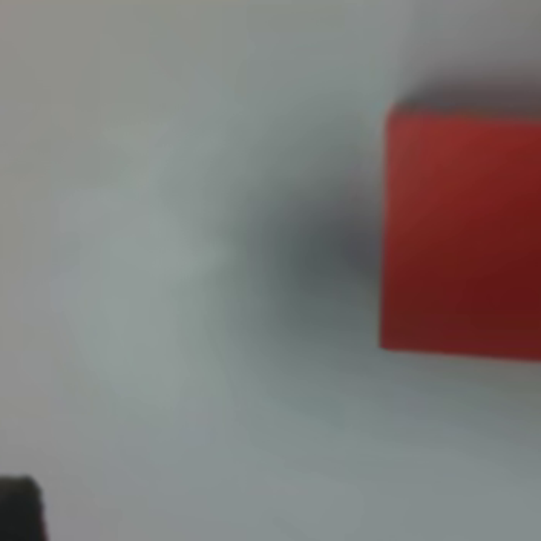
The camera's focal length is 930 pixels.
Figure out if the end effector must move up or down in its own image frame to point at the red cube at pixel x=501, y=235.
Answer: up
